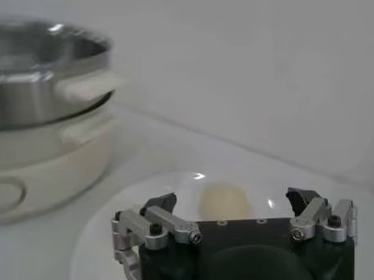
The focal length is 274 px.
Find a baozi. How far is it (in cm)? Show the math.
Pixel: (223, 201)
Edge pixels: (199, 201), (247, 201)
Apparent size = 247 - 199 = 48 px
Actual size: about 7.8 cm
Depth = focal length * actual size / apparent size = 274 * 7.8 / 48 = 44.5 cm
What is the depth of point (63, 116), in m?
0.340
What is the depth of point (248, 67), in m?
0.561
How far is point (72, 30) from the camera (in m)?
0.472
